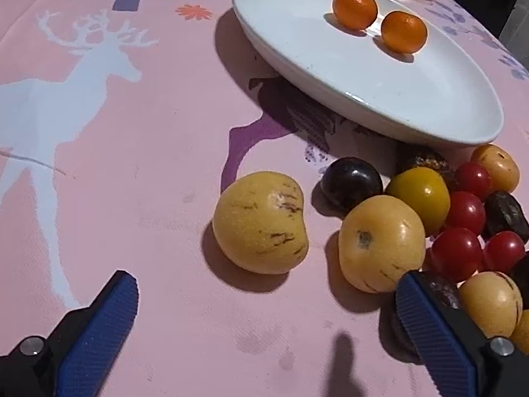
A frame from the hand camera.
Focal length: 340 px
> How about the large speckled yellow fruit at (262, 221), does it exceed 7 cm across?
no
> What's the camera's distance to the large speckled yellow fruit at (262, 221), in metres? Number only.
0.124
